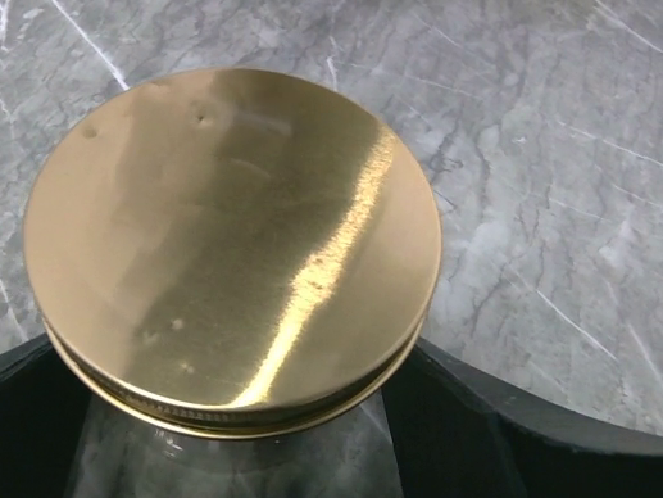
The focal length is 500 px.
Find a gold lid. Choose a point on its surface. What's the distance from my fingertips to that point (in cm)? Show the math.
Where the fingertips would meet: pixel (237, 330), depth ~ 14.9 cm
Gold lid: pixel (235, 231), depth ~ 9.5 cm
Ahead = object depth - fingertip depth = 9.5 - 14.9 = -5.4 cm
Right of the fingertips ~ 0.2 cm
Down from the fingertips ~ -2.5 cm
Distance = sqrt(ahead**2 + right**2 + down**2) = sqrt((-5.4)**2 + 0.2**2 + (-2.5)**2) = 6.0 cm
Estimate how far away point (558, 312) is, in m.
0.17
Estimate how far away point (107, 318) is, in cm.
8.6
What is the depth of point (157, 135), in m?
0.10
